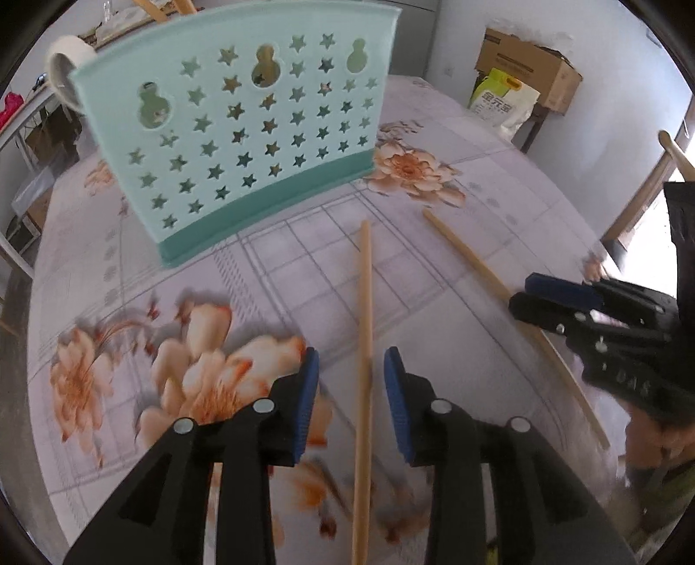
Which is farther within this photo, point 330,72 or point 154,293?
point 154,293

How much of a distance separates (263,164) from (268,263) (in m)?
0.064

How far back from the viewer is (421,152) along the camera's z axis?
246 mm

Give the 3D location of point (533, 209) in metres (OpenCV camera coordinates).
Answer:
(0.196, -0.088, 0.223)

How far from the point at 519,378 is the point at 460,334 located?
1.92 inches

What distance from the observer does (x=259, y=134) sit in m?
0.131

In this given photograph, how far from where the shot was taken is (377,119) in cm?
17.5

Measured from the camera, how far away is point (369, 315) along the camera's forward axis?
147 millimetres

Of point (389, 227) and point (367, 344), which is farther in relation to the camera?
point (389, 227)

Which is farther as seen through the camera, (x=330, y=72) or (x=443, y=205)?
(x=443, y=205)

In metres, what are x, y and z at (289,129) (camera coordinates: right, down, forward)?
(-0.036, -0.101, 0.141)

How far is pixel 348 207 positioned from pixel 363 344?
0.105 m

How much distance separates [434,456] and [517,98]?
1360mm

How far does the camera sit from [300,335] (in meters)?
0.139

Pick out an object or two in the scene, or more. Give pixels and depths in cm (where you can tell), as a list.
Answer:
- teal utensil basket (243, 130): 12.2 cm
- wooden chopstick (363, 347): 13.7 cm
- yellow-green bag (504, 108): 82.6 cm
- flowered tablecloth (478, 144): 28.2 cm
- cardboard box (526, 73)

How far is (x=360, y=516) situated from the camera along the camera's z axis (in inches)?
3.51

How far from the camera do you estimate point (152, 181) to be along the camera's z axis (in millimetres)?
107

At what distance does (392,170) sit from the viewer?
8.72 inches
